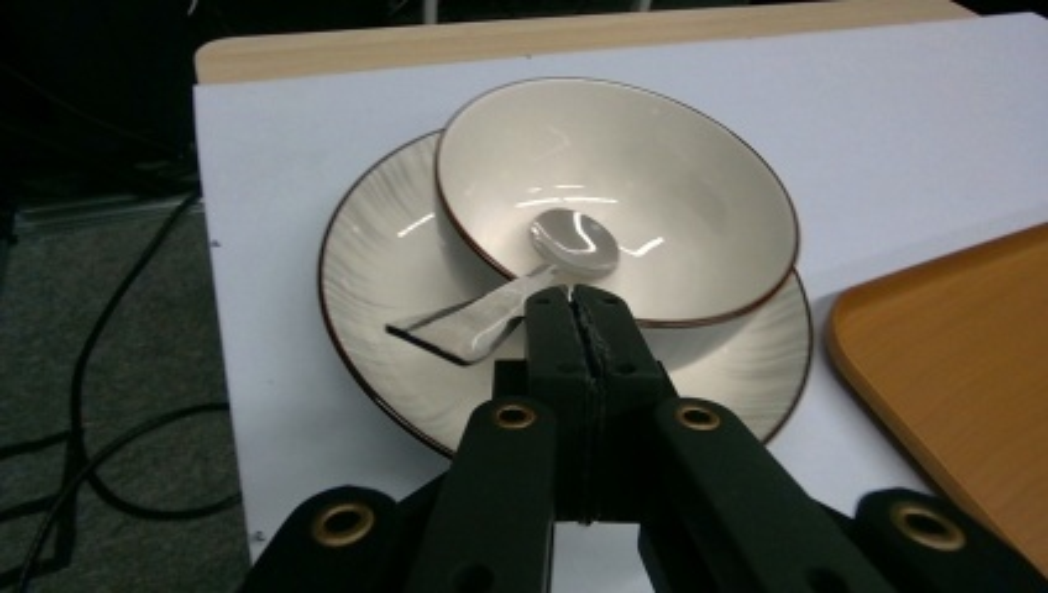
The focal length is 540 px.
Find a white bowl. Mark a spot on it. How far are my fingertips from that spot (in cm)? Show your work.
Where the fingertips would meet: at (569, 332), depth ≈ 11.4 cm
White bowl: at (591, 147), depth ≈ 21.1 cm
Forward = object depth − fingertip depth = 21.1 − 11.4 = 9.7 cm
Right of the fingertips ≈ 1.7 cm
Down from the fingertips ≈ -6.6 cm
Straight-line distance = √(forward² + right² + down²) = √(9.7² + 1.7² + (-6.6)²) = 11.9 cm
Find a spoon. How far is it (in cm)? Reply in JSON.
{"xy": [569, 233], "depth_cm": 20.3}
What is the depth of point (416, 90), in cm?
31.7
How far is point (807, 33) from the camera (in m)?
0.46
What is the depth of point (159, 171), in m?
1.14
